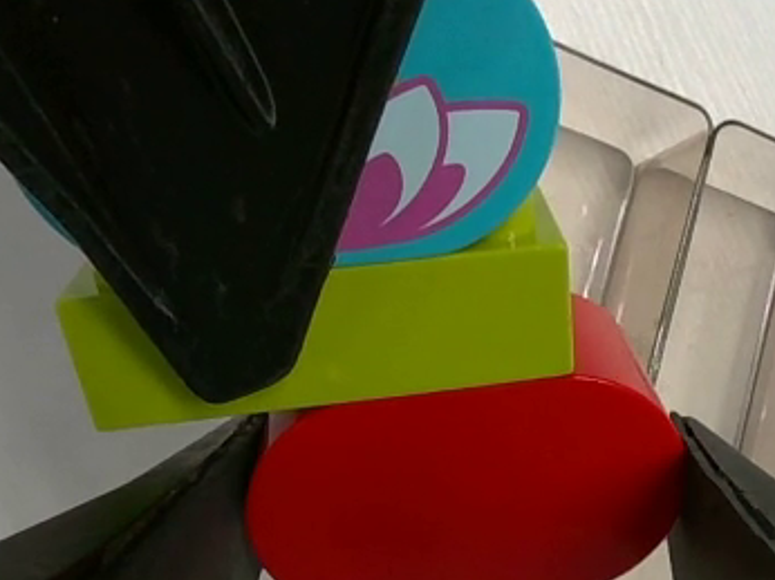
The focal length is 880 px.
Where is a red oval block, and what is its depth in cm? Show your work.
Position in the image: (442, 502)
Edge pixels: (273, 573), (663, 410)
Apparent span = sqrt((663 - 273)**2 + (573 - 410)**2) = 423 px
True span ~ 6.1 cm
Depth = focal length * true span / apparent span = 880 * 6.1 / 423 = 12.7 cm
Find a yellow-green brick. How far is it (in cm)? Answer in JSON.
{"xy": [480, 314], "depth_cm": 11.2}
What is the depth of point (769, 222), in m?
0.39
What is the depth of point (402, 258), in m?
0.11
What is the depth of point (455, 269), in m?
0.11
